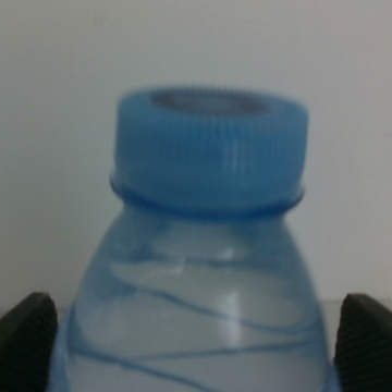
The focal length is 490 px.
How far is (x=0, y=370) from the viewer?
8.3 cm

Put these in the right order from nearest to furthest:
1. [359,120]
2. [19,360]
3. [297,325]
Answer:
1. [19,360]
2. [359,120]
3. [297,325]

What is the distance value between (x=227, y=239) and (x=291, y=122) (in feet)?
0.26

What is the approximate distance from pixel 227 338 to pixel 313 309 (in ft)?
0.19

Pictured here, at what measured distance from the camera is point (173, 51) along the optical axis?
0.23 metres

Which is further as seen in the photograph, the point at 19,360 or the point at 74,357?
the point at 74,357

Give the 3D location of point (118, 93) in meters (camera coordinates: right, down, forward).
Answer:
(-0.038, -0.050, 0.239)

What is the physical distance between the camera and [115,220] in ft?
0.91

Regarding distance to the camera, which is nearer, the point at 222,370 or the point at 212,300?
the point at 222,370

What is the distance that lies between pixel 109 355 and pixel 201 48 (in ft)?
0.52

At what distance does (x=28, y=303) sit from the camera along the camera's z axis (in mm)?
107

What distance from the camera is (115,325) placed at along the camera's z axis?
263 millimetres

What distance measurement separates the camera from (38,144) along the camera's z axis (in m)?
0.25

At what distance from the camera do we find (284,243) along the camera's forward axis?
28.8cm

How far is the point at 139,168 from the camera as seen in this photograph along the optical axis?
267mm

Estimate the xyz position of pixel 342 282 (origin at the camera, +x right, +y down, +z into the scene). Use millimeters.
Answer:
(89, 53, 307)

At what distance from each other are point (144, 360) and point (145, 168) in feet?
0.33

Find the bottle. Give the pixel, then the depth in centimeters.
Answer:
(200, 316), 27.4 centimeters
